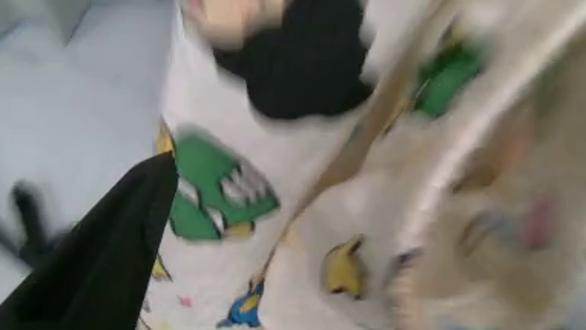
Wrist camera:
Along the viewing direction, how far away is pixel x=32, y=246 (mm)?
The distance from the camera to pixel x=32, y=246 is 854 mm.
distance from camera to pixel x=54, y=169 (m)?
Measured from the camera, pixel x=54, y=169 is 0.970 m away.
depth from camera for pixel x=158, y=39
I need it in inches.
Pixel x=158, y=39 lies at roughly 46.0 in from the camera.
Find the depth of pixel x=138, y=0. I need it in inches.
In camera coordinates, pixel x=138, y=0 has a depth of 47.9 in.
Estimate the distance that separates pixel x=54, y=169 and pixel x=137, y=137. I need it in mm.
The Euclidean distance from pixel x=54, y=169 to pixel x=137, y=137 measures 161 mm.
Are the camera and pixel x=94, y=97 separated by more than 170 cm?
No
